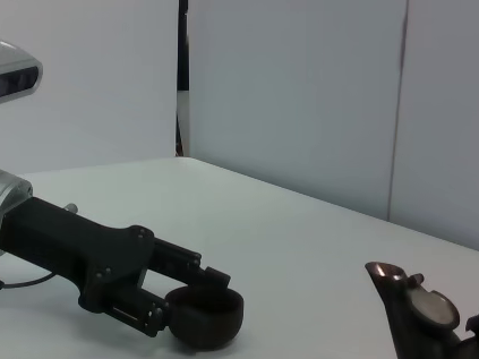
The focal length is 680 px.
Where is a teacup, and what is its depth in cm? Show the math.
Pixel: (206, 316)
Edges: (169, 318), (242, 318)
Size in pixels = 242 − 169 = 73 px
True size ≈ 4.8 cm
Depth = focal length × true size / size in pixels = 680 × 4.8 / 73 = 44.7 cm
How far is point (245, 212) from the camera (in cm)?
74.3
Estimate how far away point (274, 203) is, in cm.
77.9
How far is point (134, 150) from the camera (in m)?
0.986
